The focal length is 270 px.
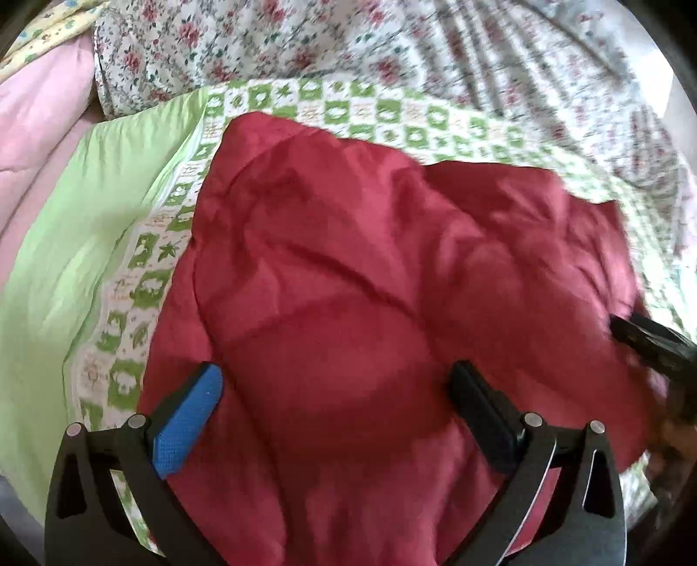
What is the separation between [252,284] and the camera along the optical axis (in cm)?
10.9

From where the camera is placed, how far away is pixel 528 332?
0.104m

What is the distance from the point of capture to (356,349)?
0.327 ft

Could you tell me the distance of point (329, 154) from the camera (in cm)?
13.7

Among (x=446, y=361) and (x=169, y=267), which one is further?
(x=169, y=267)

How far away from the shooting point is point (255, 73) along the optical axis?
318mm

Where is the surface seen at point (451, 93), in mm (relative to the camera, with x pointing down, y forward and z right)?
(-313, 326, 190)

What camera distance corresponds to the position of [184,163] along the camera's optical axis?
0.313m

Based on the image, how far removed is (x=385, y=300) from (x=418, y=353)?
0.086ft

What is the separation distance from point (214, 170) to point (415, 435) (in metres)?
0.168

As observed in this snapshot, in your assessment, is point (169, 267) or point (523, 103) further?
point (523, 103)

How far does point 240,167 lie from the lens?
5.10 inches

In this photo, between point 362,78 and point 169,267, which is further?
point 362,78

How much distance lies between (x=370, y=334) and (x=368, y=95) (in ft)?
1.228

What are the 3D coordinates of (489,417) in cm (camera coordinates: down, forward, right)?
(4.3, 6.8, 4.9)

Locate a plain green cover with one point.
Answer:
(65, 244)

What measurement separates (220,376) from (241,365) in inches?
0.42

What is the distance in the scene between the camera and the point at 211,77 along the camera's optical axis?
0.313 meters
